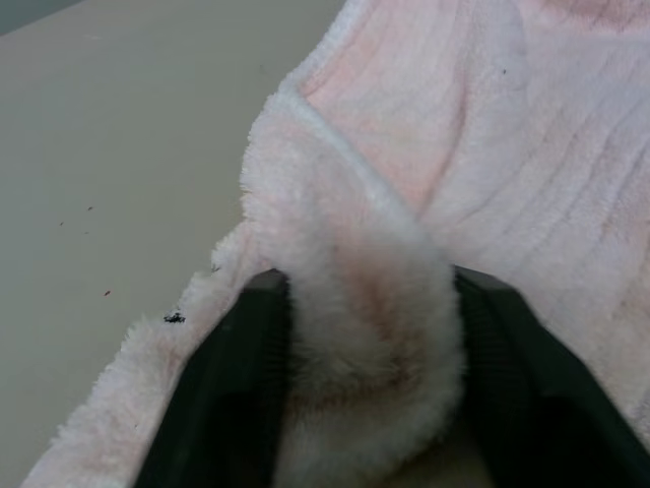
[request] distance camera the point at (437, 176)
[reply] About 10.4 cm.
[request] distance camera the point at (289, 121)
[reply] About 11.6 cm.
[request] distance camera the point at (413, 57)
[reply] About 13.7 cm.
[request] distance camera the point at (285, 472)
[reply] About 7.2 cm.
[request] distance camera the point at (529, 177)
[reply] About 10.2 cm.
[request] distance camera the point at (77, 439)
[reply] About 7.9 cm.
